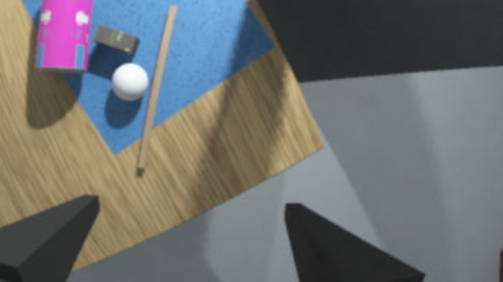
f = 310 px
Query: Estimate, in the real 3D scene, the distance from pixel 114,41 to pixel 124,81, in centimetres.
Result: 5.1
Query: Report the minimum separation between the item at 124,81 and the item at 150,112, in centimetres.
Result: 0.7
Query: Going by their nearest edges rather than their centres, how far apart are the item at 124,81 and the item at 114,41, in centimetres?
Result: 1.2
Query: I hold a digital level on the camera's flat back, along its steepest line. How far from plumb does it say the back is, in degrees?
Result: 74
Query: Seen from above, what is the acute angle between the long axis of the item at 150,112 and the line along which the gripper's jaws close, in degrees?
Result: 80
